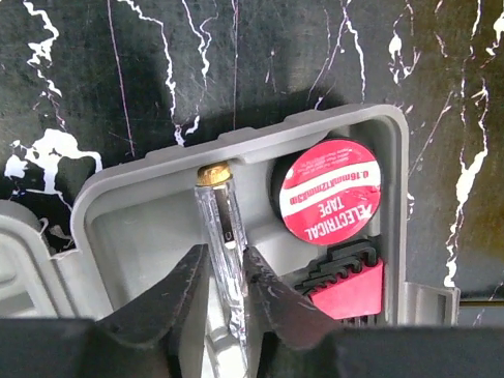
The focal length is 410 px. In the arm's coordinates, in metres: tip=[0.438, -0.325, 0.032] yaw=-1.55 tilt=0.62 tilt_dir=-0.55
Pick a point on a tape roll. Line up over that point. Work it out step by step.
Tape roll: at (330, 197)
Spot straight below the gripper: (220, 250)
Offset right in the picture ≈ 0.040 m
Offset up in the picture ≈ 0.020 m
Picture right, in the arm's axes = (cos(yaw), sin(yaw)) = (cos(-1.55), sin(-1.55)) = (0.021, -1.000)
Picture up, in the arm's axes = (-sin(yaw), cos(yaw)) = (1.000, 0.021)
Move = offset right * picture right + offset up * picture up = 0.040 * (0.021, -1.000) + 0.020 * (1.000, 0.021) = (0.021, -0.040) m
New position = tip + move = (0.438, -0.325) + (0.021, -0.040) = (0.459, -0.365) m
Length of the move = sqrt(0.021^2 + (-0.040)^2) = 0.045 m
Lined up before moving (within 0.02 m)? 0.045 >= 0.02, so no
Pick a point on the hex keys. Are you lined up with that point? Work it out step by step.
Hex keys: at (342, 282)
Spot straight below the gripper: (220, 250)
Offset right in the picture ≈ 0.054 m
Offset up in the picture ≈ -0.022 m
Picture right, in the arm's axes = (cos(yaw), sin(yaw)) = (cos(-1.55), sin(-1.55)) = (0.021, -1.000)
Picture up, in the arm's axes = (-sin(yaw), cos(yaw)) = (1.000, 0.021)
Move = offset right * picture right + offset up * picture up = 0.054 * (0.021, -1.000) + (-0.022) * (1.000, 0.021) = (-0.021, -0.054) m
New position = tip + move = (0.438, -0.325) + (-0.021, -0.054) = (0.417, -0.379) m
Length of the move = sqrt((-0.021)^2 + (-0.054)^2) = 0.058 m
Lined up (within 0.02 m)? 0.058 >= 0.02, so no
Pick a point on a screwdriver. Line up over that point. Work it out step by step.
Screwdriver: at (220, 214)
Spot straight below the gripper: (220, 250)
Offset right in the picture ≈ -0.001 m
Offset up in the picture ≈ 0.016 m
Picture right, in the arm's axes = (cos(yaw), sin(yaw)) = (cos(-1.55), sin(-1.55)) = (0.021, -1.000)
Picture up, in the arm's axes = (-sin(yaw), cos(yaw)) = (1.000, 0.021)
Move = offset right * picture right + offset up * picture up = -0.001 * (0.021, -1.000) + 0.016 * (1.000, 0.021) = (0.016, 0.001) m
New position = tip + move = (0.438, -0.325) + (0.016, 0.001) = (0.454, -0.324) m
Length of the move = sqrt(0.016^2 + 0.001^2) = 0.016 m
Lined up before moving (within 0.02 m)? 0.016 < 0.02, so yes
